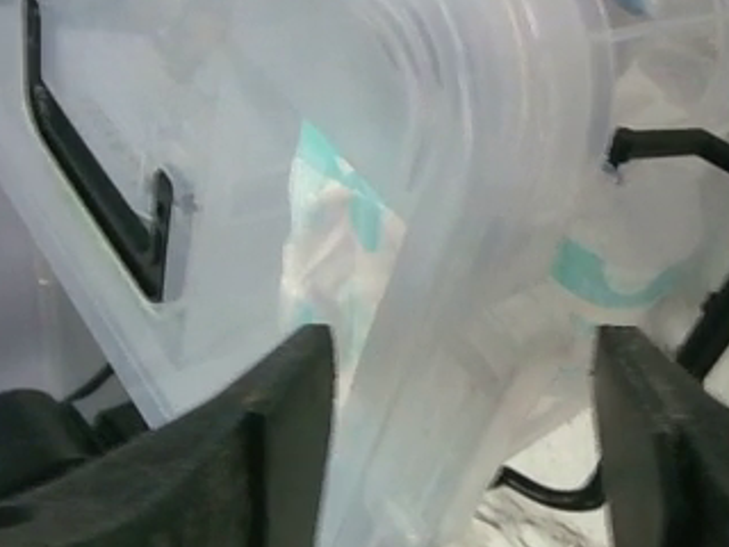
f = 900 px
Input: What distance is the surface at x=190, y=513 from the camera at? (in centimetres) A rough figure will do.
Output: 8cm
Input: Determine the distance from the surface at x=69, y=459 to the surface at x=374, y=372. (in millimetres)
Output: 361mm
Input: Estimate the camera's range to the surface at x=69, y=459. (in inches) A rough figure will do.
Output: 19in
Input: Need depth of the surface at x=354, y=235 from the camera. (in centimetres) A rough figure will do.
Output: 15cm
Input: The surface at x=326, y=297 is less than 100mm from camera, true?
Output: no
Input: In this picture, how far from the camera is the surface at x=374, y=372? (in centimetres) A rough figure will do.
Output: 15cm
